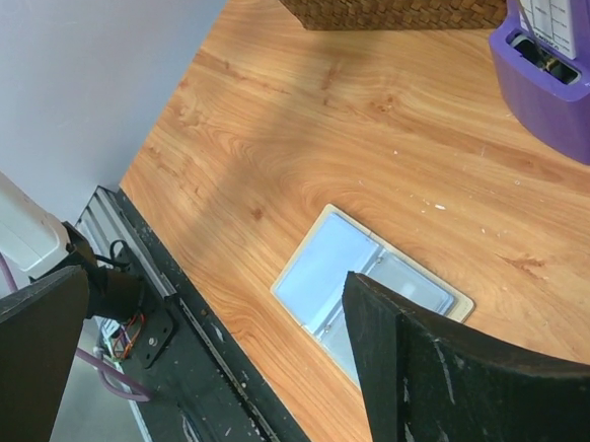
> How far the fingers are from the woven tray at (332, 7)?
about 39.8 centimeters
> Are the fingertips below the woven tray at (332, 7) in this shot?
yes
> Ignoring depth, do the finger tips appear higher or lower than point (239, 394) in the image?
higher
